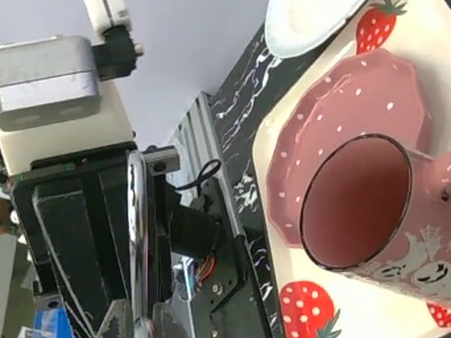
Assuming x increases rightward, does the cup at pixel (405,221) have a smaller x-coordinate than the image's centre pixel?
No.
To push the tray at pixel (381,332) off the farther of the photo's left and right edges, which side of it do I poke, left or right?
Right.
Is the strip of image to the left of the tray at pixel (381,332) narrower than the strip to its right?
No.
